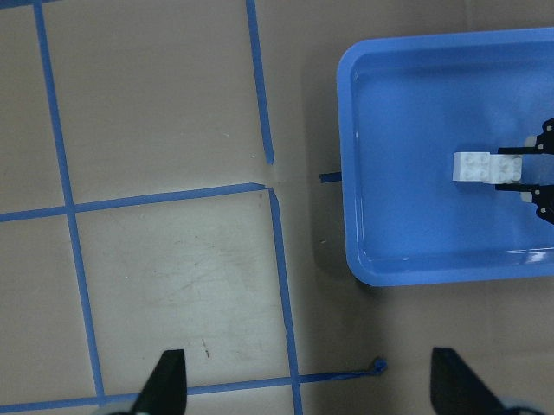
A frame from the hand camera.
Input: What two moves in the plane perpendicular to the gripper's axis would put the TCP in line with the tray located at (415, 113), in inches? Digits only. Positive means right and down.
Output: 5.6, -5.3
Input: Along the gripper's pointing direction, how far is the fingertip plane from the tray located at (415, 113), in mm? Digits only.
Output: 310
